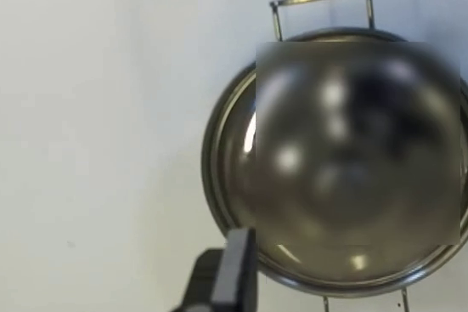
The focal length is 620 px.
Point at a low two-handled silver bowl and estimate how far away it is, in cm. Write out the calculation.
Position in the image: (346, 153)
Opposite edges: (244, 69), (458, 249)
Span in pixels = sqrt((458 - 244)^2 + (249 - 69)^2) = 280 px
Real span: about 9.6 cm
Distance from the camera = focal length * real span / span in pixels = 620 * 9.6 / 280 = 21.3 cm
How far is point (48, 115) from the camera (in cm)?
25.4
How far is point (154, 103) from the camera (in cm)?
24.7
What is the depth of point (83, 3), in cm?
23.3
